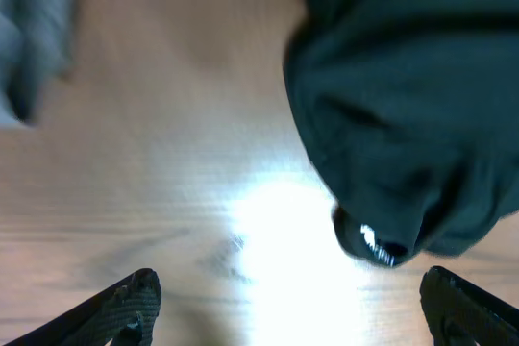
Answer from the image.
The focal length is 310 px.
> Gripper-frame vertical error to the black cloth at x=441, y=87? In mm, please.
Go 29 mm up.
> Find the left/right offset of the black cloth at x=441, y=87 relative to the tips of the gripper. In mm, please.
Estimate: 109 mm to the right.
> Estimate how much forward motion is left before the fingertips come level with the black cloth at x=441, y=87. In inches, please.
Close to 6.2 in.
